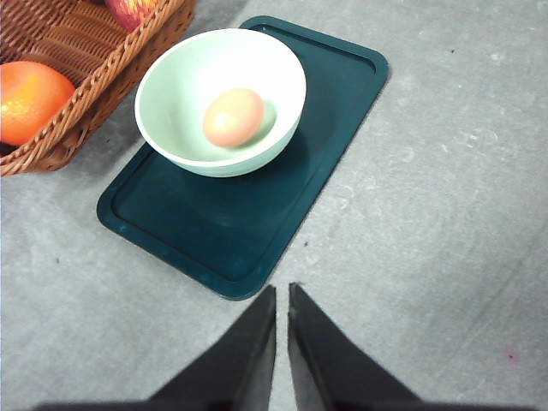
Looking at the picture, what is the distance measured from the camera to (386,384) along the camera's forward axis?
7.1 cm

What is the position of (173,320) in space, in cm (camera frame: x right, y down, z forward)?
(-8.1, 8.8, 29.3)

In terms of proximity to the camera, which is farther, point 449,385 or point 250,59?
point 250,59

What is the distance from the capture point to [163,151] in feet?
0.905

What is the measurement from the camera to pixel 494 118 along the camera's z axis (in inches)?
13.42

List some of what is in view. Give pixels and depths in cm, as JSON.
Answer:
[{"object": "pale brown egg", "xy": [233, 116], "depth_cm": 31.6}, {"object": "tray", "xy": [258, 215], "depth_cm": 31.9}, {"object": "bowl", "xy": [175, 103], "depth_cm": 32.9}]

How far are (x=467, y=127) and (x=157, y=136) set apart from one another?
0.262 metres

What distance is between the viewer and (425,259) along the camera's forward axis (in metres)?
0.295

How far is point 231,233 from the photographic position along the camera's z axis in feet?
1.031

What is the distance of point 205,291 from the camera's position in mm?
300

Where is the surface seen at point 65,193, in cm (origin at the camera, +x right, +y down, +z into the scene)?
(-19.4, -1.0, 35.0)

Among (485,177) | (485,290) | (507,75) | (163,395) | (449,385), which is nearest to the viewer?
(163,395)

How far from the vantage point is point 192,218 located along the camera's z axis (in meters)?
0.324

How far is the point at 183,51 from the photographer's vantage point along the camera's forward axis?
0.321m

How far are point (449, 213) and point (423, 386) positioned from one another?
0.130 meters

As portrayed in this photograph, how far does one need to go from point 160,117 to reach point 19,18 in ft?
0.768

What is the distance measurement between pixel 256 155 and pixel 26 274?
219 millimetres
